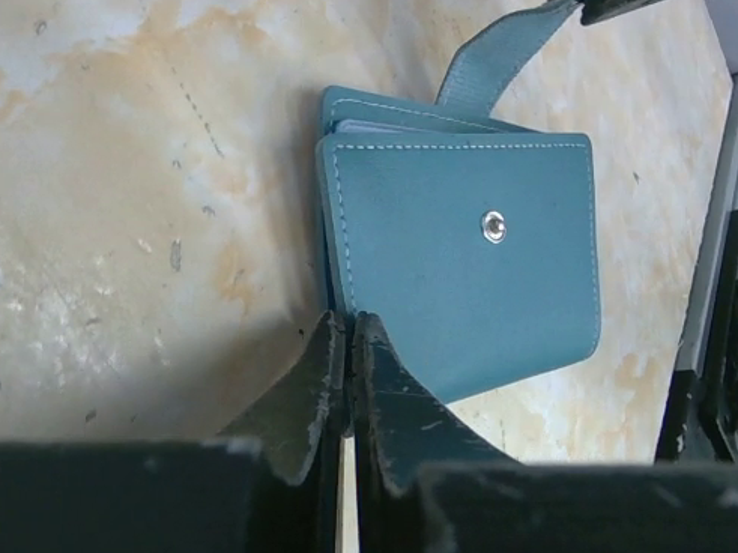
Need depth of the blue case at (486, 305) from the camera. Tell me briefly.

It's 17.6 cm away.

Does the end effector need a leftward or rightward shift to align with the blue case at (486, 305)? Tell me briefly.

For the blue case at (486, 305), it's right.

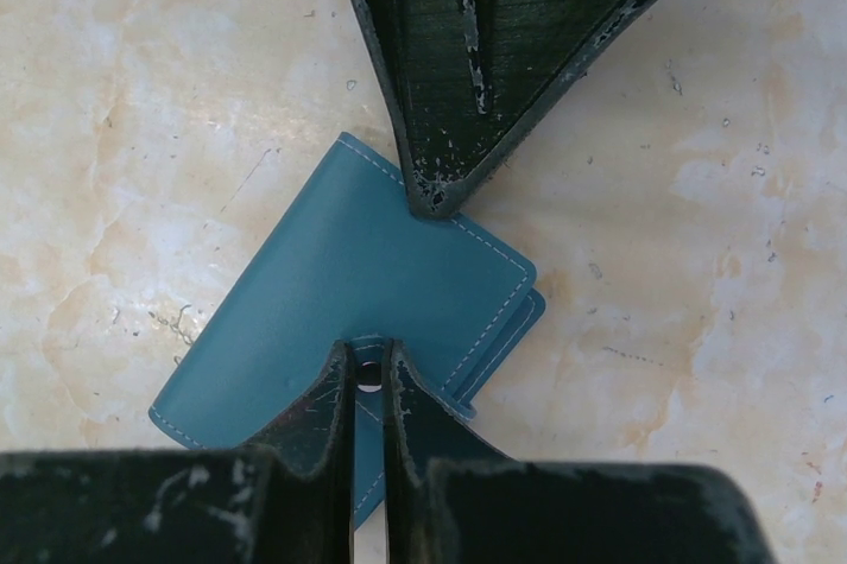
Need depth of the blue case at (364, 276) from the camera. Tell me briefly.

It's 15.0 cm away.

